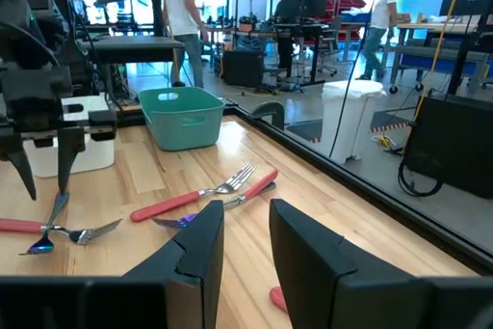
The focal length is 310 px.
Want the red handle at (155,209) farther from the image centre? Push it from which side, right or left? right
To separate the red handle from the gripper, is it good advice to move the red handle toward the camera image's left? yes
